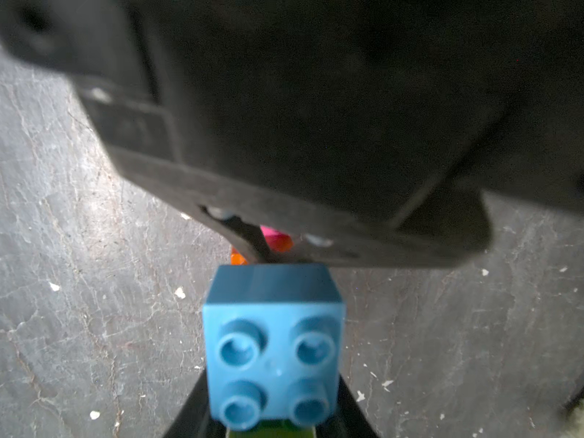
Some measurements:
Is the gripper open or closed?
It looks closed around something at the bottom of the view.
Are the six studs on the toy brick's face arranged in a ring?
No, there are four studs, in a square.
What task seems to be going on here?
The gripper seems to be picking up or moving toy building bricks.
Report the depth value at pixel (169, 361). Tell me briefly.
The distance between the lens and pixel (169, 361) is 16.4 cm.
What's the range from the camera to the blue brick at (272, 349)? Use a full sentence.
The camera is separated from the blue brick at (272, 349) by 6.0 cm.
